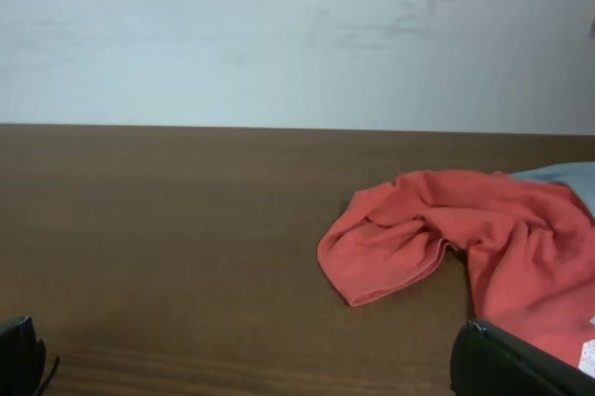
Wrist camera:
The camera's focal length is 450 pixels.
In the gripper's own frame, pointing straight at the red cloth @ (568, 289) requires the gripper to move down.
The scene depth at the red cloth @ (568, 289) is 31.0 centimetres.
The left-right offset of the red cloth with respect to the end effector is 22.4 centimetres right.
